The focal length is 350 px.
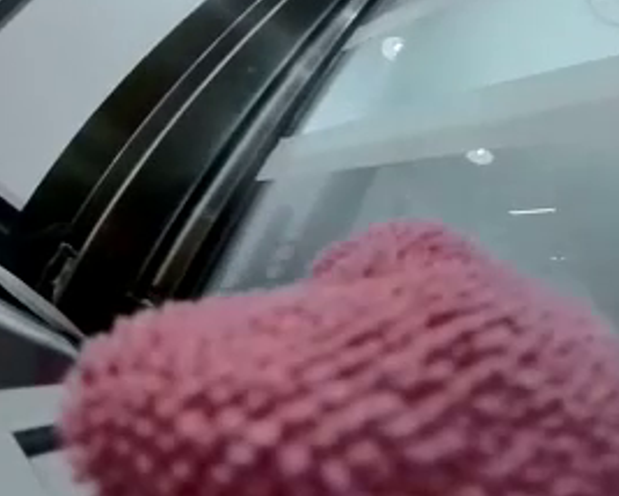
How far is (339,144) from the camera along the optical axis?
0.255m

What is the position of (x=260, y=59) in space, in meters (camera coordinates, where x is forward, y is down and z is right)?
(0.293, -0.163, -0.052)

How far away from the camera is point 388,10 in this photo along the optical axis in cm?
34.6

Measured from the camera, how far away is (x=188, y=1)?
3881mm

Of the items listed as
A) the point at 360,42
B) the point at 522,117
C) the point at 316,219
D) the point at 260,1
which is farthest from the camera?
the point at 260,1

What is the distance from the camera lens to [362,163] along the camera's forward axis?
0.219 metres

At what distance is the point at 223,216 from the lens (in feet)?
1.056

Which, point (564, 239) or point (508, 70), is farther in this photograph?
point (508, 70)

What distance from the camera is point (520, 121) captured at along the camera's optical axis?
134mm

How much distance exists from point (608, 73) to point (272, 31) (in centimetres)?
28.6

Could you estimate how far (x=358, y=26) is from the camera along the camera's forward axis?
0.381 m

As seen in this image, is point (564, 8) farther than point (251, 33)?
No

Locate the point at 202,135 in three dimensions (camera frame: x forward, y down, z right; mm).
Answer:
(276, -83, -86)

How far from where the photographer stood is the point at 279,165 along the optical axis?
31.2 cm

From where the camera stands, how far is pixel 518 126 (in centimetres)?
13.4

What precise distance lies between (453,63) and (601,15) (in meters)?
0.104

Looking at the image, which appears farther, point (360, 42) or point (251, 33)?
point (360, 42)

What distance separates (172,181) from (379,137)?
0.513 feet

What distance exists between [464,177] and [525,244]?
0.050m

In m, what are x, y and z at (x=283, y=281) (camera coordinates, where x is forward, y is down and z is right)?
(0.225, 0.020, -0.015)

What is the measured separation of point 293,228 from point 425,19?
0.224m

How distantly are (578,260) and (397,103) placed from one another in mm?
173

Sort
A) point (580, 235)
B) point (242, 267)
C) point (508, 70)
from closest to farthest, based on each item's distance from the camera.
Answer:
1. point (580, 235)
2. point (508, 70)
3. point (242, 267)
